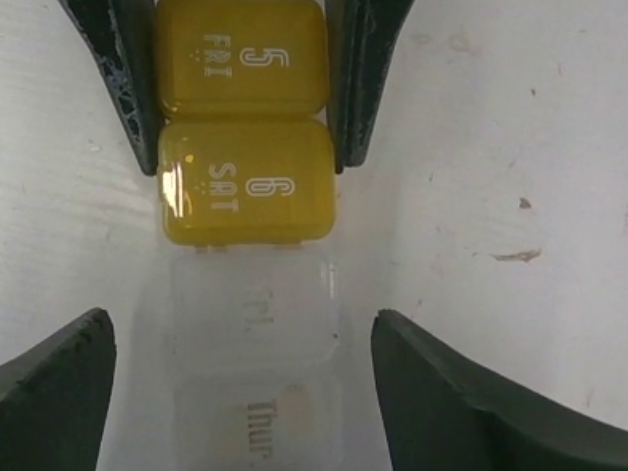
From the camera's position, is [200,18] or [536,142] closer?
[200,18]

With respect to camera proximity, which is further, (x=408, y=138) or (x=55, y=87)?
(x=408, y=138)

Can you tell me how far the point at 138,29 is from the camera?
0.125 metres

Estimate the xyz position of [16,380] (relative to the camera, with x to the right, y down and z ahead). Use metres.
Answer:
(-0.048, 0.023, 0.095)

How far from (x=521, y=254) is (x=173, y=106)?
11.8 centimetres

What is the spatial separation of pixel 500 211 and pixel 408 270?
0.035 m

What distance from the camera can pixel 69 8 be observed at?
11.1cm

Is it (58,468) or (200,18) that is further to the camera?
(200,18)

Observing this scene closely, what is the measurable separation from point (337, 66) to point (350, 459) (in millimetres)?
112

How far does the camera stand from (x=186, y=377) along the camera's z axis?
0.486 ft

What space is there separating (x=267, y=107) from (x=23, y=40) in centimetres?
7.5

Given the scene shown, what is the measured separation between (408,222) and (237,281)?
6.2 cm

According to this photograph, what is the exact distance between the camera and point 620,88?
8.31 inches

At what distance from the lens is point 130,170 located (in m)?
0.169

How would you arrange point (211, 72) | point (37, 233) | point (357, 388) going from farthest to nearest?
point (357, 388), point (37, 233), point (211, 72)

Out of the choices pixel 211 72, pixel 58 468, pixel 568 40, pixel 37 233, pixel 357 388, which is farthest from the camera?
pixel 568 40

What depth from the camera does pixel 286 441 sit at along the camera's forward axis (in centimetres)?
15.1

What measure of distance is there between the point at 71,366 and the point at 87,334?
0.012m

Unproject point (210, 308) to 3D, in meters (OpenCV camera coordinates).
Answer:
(-0.026, 0.018, 0.151)

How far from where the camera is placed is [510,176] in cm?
20.0

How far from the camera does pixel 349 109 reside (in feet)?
0.452

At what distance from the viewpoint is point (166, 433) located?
0.168 meters

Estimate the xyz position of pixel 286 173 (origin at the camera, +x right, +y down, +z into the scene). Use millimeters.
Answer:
(-7, -14, 145)
